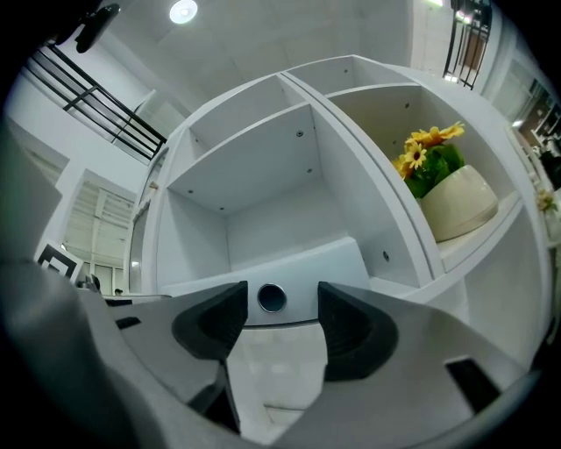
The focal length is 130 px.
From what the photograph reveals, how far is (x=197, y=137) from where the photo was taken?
0.463 meters

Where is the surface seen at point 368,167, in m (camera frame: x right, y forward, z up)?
(0.097, 0.129, 0.062)

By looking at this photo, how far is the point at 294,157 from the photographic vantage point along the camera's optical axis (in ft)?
1.045

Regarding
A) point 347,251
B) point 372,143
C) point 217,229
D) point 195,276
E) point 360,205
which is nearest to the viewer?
point 347,251

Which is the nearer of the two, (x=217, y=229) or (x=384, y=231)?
(x=384, y=231)

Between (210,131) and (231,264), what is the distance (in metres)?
0.554

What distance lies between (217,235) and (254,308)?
0.380m

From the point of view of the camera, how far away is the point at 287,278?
0.113 metres

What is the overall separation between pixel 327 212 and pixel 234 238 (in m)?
0.329

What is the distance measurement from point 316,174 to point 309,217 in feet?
0.456

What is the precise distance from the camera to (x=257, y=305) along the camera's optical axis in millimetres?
109

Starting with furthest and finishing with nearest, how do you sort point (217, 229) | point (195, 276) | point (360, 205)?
point (217, 229)
point (195, 276)
point (360, 205)

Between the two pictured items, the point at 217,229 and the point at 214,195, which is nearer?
the point at 214,195

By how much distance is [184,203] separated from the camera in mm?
334

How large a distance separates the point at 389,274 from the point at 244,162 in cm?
35.3

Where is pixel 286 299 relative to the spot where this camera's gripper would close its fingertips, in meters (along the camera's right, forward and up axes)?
(0.010, 0.005, -0.019)

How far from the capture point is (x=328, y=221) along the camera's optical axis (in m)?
0.370

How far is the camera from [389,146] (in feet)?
1.054

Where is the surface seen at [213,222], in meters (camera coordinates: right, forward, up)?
(-0.242, 0.432, -0.002)

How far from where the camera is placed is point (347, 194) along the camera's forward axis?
234 mm

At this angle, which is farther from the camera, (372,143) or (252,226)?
(252,226)

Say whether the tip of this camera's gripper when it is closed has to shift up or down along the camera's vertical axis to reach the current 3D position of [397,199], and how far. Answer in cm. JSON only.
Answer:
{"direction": "up", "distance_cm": 7.5}

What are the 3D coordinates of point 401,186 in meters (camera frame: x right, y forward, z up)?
(0.126, 0.110, 0.037)

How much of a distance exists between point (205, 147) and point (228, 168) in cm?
36.4

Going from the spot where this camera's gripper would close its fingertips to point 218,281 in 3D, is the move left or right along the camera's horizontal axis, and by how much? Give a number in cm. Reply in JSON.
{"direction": "left", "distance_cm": 7.1}

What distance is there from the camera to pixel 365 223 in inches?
7.53

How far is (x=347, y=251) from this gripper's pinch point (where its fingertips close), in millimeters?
69
